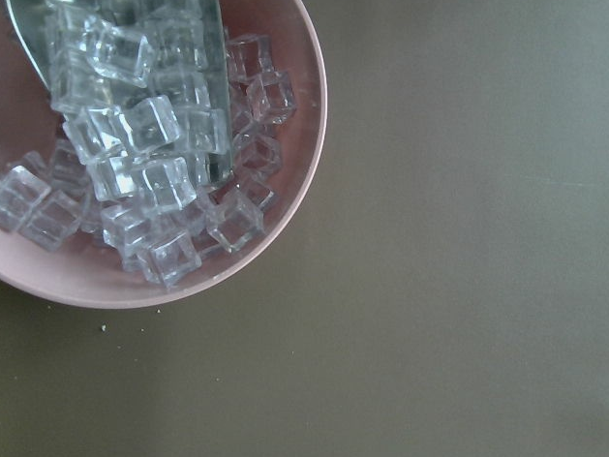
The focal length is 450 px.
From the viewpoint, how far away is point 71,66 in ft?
0.702

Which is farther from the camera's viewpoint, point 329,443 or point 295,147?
point 329,443

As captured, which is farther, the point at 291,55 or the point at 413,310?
the point at 413,310

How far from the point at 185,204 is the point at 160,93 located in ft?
0.186

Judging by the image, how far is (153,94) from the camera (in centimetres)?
22.2

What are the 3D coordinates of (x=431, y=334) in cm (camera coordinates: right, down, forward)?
(9.2, 7.7, 32.6)

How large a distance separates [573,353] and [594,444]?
2.87 inches

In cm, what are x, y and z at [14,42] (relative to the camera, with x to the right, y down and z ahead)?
(-16.2, -10.4, 24.7)

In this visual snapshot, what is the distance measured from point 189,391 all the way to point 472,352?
205 millimetres

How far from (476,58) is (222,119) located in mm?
212

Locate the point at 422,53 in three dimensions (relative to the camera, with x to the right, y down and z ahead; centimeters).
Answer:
(8.6, -12.7, 32.4)

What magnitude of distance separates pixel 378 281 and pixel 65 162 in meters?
0.213

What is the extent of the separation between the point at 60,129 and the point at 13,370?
0.528 ft

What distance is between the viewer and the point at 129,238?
0.750 ft

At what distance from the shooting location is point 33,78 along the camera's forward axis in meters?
0.266

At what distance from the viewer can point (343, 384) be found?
0.319 metres

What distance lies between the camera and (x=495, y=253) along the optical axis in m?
0.331

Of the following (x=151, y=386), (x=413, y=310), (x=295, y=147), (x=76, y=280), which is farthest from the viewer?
(x=413, y=310)

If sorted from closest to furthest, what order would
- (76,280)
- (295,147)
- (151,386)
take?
(76,280) → (295,147) → (151,386)

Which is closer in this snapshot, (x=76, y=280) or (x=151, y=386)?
(x=76, y=280)

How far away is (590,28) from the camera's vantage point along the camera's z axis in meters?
0.339

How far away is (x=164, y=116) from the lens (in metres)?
0.215

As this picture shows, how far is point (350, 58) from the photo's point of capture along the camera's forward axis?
318 mm
